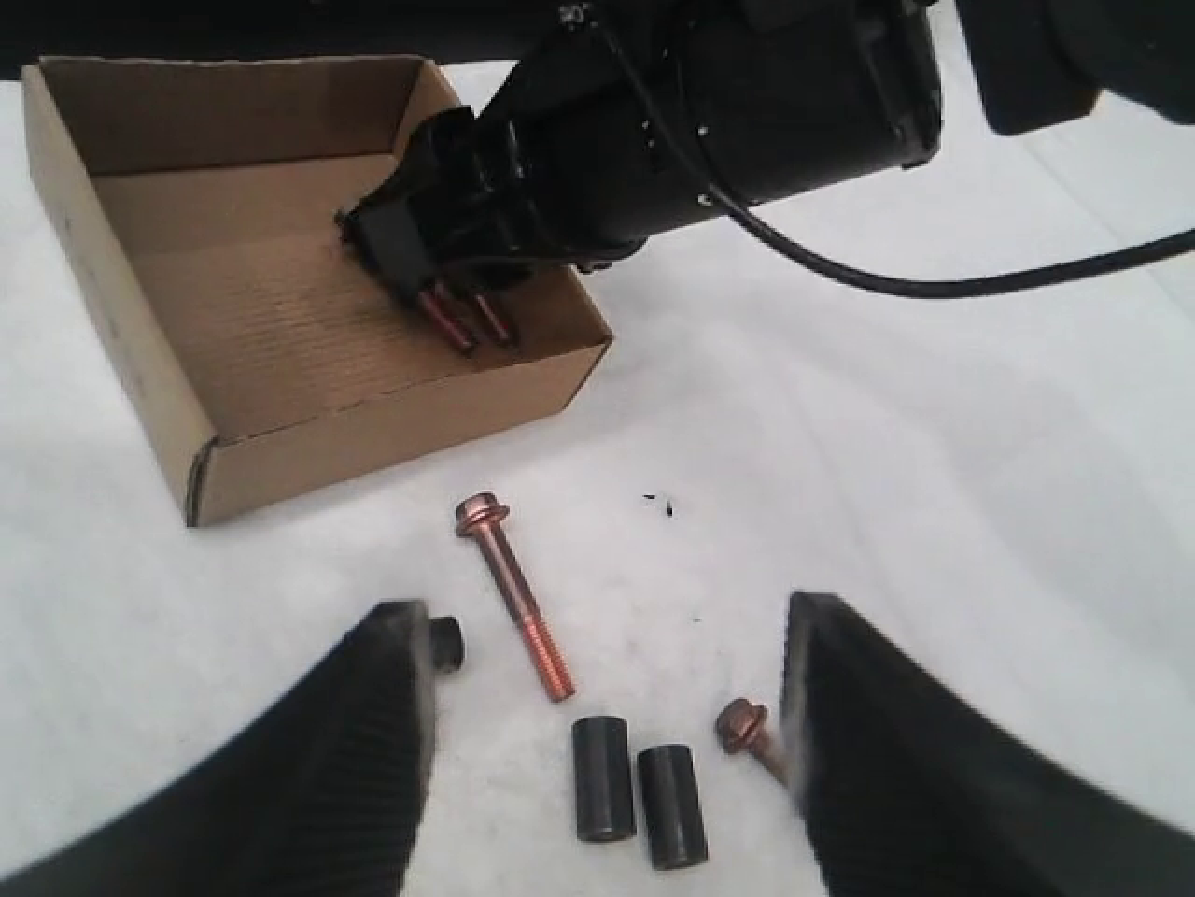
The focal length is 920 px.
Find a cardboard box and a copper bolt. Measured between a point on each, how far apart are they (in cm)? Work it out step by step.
Cardboard box: at (193, 178), depth ≈ 35.5 cm
Copper bolt: at (478, 514), depth ≈ 31.0 cm
Difference in the image plane ≈ 16.9 cm
Depth difference = 35.5 − 31.0 = 4.5 cm
Total distance = √(difference in the image plane² + depth difference²) = √(16.9² + 4.5²) = 17.5 cm
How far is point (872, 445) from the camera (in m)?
0.426
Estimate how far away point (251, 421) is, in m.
0.308
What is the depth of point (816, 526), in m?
0.385
